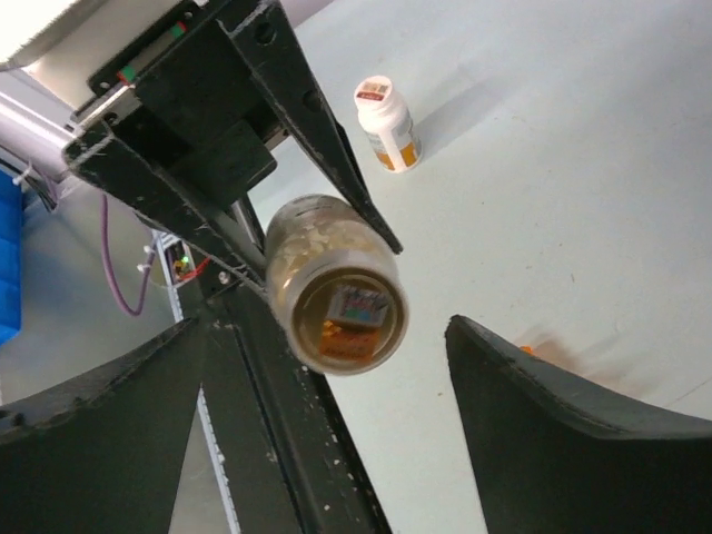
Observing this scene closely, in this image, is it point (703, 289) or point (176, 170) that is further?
point (703, 289)

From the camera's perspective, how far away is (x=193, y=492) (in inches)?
18.39

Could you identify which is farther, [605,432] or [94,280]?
[94,280]

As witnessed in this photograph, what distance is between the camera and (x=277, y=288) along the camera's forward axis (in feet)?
0.544

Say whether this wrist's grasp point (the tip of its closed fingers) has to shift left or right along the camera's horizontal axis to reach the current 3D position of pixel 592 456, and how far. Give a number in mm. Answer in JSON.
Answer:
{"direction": "right", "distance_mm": 43}

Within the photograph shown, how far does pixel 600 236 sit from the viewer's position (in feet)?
1.437

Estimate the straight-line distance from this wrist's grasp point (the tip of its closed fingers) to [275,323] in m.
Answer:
0.378

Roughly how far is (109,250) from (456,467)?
21.28 inches

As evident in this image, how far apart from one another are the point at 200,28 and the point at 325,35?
0.582 m

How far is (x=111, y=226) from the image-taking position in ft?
2.239

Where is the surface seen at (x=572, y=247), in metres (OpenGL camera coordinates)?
(0.194, 0.017, -0.442)

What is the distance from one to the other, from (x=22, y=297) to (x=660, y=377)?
80.3 centimetres

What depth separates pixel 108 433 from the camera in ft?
0.260

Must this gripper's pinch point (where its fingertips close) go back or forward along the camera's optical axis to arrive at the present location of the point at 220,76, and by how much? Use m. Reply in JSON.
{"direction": "forward", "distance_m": 0.036}

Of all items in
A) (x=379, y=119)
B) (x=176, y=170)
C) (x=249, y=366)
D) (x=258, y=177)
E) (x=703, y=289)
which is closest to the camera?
(x=176, y=170)

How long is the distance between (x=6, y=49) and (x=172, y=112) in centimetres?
7.0

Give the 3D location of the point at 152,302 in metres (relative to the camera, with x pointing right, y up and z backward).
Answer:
(-0.259, -0.045, -0.593)

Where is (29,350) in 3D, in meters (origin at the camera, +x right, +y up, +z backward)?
(-0.457, -0.118, -0.637)

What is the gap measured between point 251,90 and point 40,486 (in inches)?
6.89

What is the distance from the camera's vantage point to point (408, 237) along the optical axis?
505mm

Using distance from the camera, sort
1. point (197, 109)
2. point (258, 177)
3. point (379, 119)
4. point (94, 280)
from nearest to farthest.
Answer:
point (197, 109), point (258, 177), point (379, 119), point (94, 280)

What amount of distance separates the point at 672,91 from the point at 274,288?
47.9cm

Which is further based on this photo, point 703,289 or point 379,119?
point 379,119

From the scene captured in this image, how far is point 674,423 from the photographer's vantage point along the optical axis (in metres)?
0.070

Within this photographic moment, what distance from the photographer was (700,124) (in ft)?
1.471

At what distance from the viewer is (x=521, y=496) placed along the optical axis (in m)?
0.093

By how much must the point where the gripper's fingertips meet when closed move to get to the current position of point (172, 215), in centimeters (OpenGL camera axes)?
(-6.6, 3.9, -4.3)
